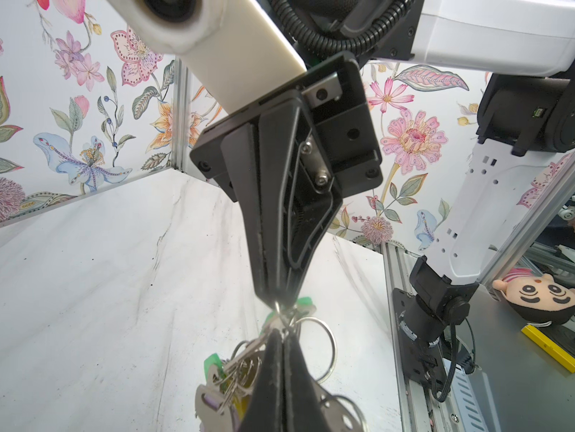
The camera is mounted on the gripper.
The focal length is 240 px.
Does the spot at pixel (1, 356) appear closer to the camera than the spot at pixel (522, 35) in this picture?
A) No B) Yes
A)
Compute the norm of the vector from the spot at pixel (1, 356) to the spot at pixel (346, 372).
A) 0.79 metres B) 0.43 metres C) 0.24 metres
B)
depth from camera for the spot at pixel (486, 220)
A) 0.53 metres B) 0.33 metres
B)
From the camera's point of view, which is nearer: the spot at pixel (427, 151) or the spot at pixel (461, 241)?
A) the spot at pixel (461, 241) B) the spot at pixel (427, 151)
A)
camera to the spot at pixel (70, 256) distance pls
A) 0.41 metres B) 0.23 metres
A)
